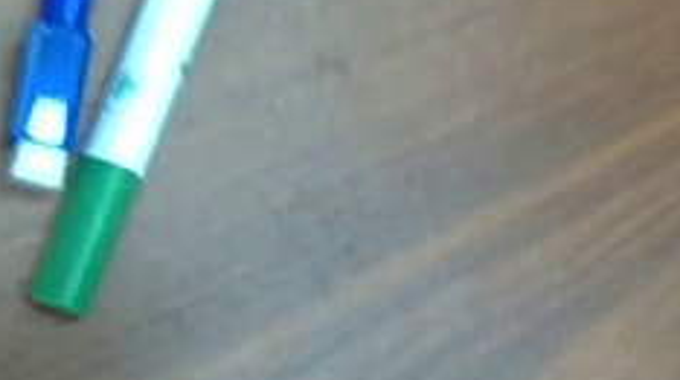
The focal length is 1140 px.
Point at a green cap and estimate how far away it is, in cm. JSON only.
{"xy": [97, 198], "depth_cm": 21.8}
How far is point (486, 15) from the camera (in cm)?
26.6
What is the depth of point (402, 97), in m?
0.257
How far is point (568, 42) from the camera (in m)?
0.276
